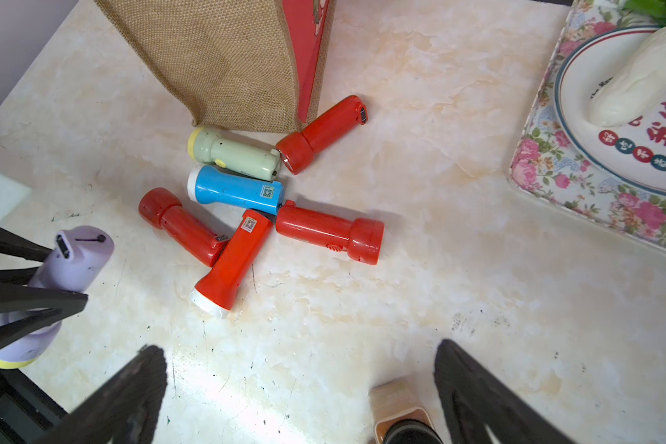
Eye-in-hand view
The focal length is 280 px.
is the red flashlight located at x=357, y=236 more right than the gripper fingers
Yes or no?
Yes

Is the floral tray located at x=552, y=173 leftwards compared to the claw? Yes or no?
No

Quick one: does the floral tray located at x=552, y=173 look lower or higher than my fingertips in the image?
Higher

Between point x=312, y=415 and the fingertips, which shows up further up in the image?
The fingertips

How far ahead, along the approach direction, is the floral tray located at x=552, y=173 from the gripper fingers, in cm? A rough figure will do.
23 centimeters

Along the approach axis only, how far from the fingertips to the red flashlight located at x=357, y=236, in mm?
185 millimeters

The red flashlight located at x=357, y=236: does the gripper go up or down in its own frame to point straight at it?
Down

